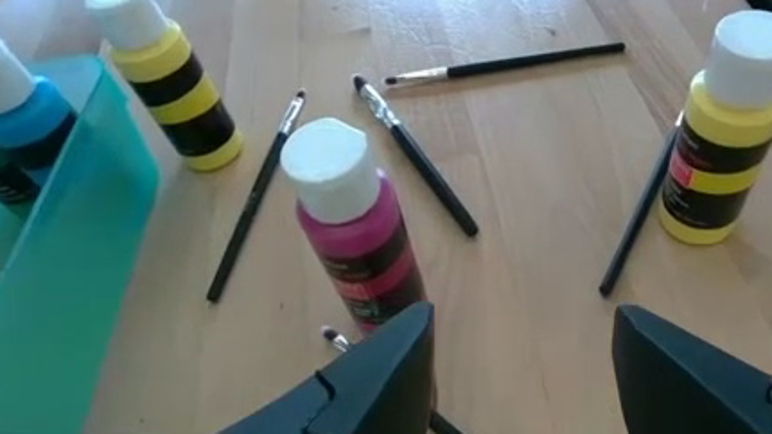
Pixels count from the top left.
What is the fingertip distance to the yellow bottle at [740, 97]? 5.3 in.
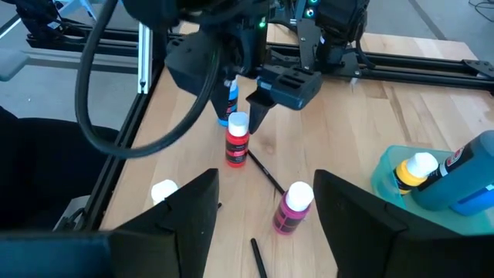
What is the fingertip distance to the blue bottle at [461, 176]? 12.9 in.
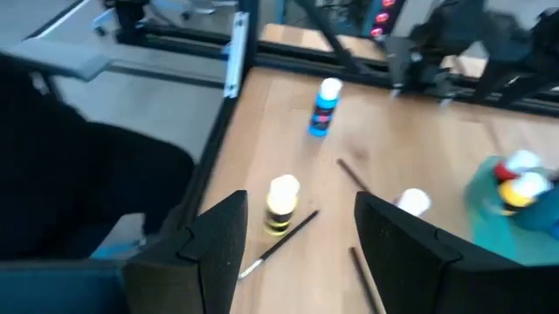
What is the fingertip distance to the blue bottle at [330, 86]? 13.3 in.
